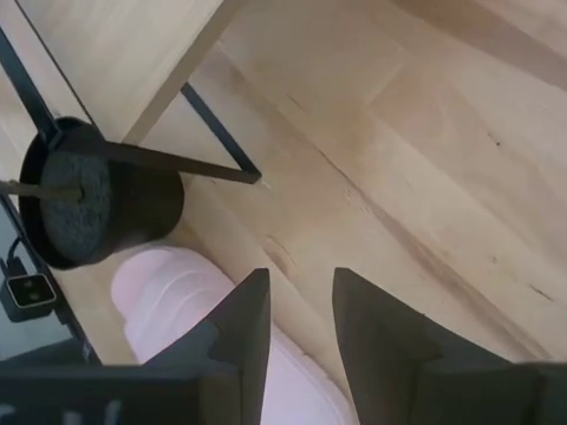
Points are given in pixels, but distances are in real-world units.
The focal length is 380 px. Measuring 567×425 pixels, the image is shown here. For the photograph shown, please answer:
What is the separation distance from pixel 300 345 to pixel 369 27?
245 mm

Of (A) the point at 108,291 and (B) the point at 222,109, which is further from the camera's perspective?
(A) the point at 108,291

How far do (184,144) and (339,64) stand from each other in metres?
0.160

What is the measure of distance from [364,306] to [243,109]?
27.7 cm

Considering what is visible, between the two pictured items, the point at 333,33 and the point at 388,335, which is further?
the point at 333,33

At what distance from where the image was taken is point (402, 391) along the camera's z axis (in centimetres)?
6.6

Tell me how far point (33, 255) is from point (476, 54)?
1.717 ft

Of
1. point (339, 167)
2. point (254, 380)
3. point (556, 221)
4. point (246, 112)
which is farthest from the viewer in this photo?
point (246, 112)

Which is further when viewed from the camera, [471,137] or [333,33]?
[333,33]

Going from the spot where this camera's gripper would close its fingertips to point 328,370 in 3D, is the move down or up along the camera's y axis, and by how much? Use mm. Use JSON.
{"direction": "down", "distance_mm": 100}

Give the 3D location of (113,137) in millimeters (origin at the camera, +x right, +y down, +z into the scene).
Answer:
(-84, -37, 187)

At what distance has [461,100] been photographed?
25.2 cm

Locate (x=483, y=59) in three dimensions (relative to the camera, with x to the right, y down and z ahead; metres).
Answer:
(0.127, -0.097, 0.246)

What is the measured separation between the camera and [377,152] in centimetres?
27.7

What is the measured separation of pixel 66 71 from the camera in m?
0.205

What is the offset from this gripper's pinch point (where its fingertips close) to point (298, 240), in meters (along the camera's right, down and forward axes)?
(0.005, 0.003, 0.196)

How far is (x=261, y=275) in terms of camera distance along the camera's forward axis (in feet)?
0.329

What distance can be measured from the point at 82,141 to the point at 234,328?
154mm

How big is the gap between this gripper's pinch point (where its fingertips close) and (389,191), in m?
0.180

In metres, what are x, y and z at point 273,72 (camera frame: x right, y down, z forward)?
(-0.009, -0.116, 0.318)

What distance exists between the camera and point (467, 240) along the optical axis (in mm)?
249

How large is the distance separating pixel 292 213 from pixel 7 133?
1.497ft

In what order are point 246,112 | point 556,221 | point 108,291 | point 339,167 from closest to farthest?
1. point 556,221
2. point 339,167
3. point 246,112
4. point 108,291

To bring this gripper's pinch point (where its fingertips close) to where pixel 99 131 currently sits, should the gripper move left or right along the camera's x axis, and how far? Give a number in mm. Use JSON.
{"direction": "left", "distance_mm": 100}

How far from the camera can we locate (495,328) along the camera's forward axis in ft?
0.789

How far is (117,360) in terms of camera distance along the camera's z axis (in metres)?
0.404

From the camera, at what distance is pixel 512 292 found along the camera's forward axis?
0.777 ft
